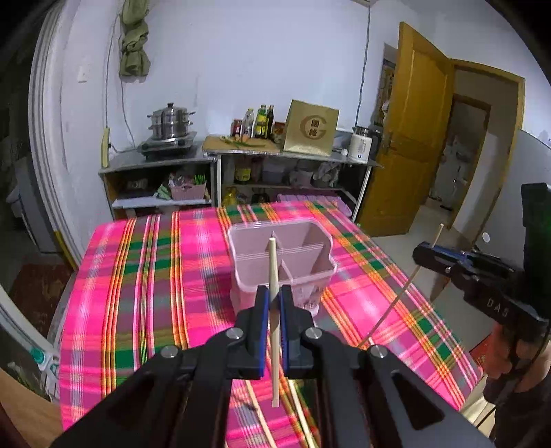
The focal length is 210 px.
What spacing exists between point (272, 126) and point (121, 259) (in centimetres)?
136.7

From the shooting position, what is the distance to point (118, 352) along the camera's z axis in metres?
0.235

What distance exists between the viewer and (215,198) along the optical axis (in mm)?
1234

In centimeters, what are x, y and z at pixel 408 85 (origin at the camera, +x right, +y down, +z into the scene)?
(100.8, -111.6, 101.2)

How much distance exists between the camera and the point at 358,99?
140.0 cm

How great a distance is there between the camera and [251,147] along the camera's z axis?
1117mm

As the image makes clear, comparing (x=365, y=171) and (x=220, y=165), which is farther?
(x=365, y=171)

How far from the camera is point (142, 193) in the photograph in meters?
1.156

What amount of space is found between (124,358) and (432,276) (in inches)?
84.58

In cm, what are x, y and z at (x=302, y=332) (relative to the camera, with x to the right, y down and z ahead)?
(1.2, 3.9, 8.1)

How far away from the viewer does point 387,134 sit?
1242 millimetres

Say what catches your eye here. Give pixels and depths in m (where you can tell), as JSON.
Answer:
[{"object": "chopstick", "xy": [274, 310]}, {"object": "shelf", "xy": [285, 172], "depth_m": 1.583}, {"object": "pink utensil holder", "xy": [281, 261]}]

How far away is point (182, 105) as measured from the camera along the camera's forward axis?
119.9 centimetres

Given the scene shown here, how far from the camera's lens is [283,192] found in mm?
1626

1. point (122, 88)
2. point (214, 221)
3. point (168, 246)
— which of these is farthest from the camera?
point (122, 88)

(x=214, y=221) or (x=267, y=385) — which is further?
(x=214, y=221)

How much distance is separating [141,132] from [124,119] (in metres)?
0.187

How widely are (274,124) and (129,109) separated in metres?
1.118
